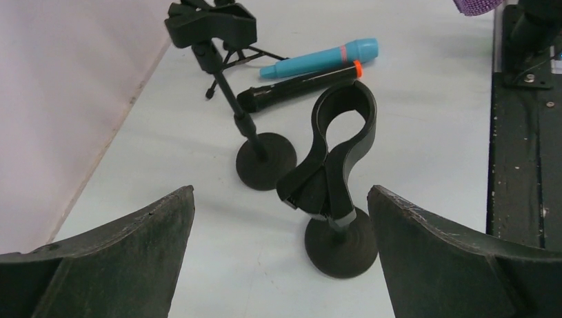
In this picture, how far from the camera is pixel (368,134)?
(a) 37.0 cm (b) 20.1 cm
b
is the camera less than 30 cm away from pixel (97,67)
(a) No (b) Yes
a
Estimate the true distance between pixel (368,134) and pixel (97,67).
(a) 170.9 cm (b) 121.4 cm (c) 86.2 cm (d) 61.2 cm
d
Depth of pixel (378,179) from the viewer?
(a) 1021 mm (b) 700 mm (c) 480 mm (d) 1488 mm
c
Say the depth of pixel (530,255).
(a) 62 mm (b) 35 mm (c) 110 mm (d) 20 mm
a
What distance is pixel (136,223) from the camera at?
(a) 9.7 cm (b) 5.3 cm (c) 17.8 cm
a
